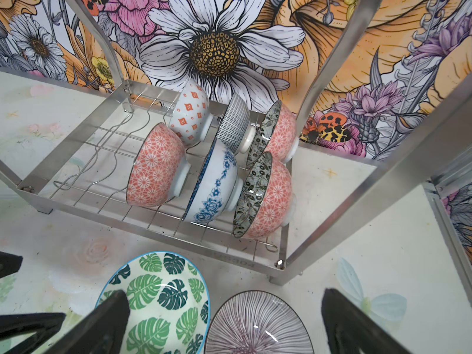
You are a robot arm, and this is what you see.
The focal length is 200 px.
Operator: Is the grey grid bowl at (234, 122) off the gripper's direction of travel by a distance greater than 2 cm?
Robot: yep
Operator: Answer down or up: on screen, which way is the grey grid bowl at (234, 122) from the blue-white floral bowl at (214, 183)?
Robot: up
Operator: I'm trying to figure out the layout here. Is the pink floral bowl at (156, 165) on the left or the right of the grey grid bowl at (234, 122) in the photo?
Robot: left
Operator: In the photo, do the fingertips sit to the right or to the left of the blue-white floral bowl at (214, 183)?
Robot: right
